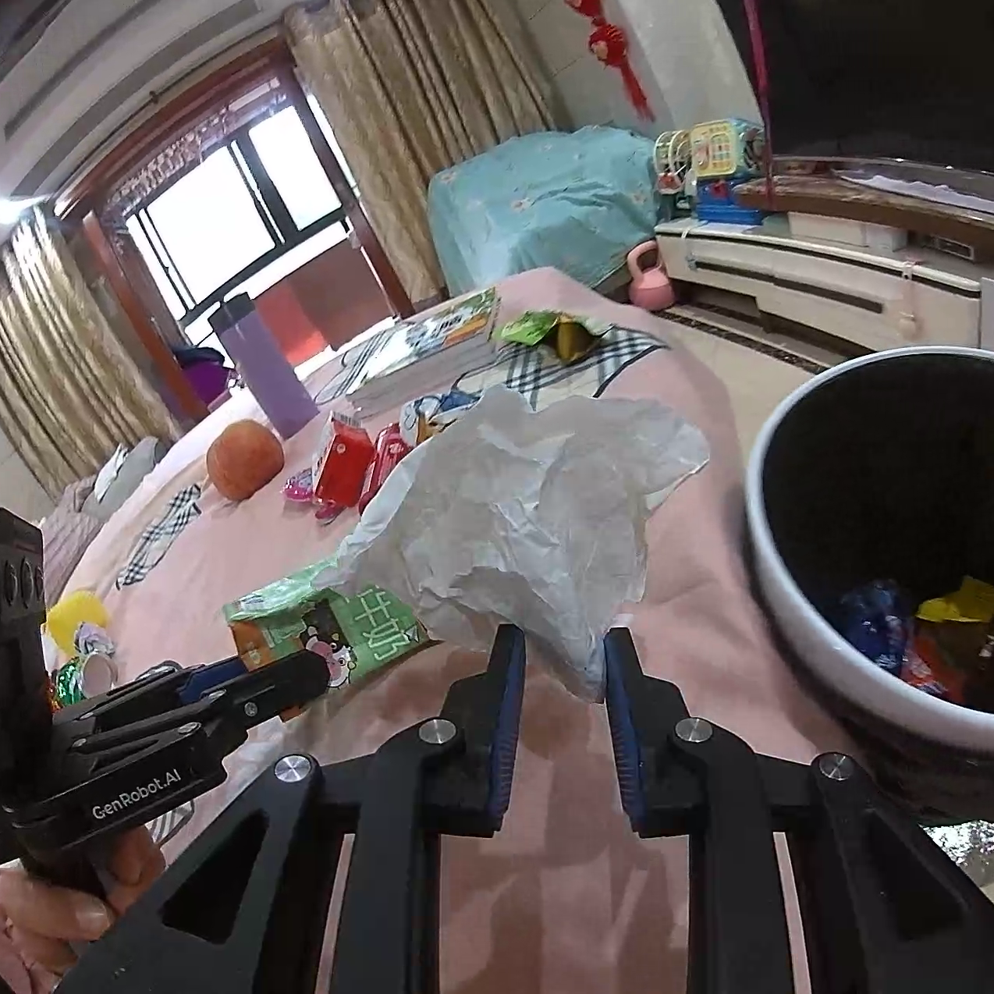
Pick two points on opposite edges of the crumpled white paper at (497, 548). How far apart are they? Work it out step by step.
True size ~ 7.4 cm
Edge pixels: (454, 644), (566, 399)
Size in the image = sqrt((566 - 454)**2 + (644 - 399)**2) = 269 px
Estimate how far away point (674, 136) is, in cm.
120.8
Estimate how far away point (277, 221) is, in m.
2.81
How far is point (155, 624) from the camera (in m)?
0.33
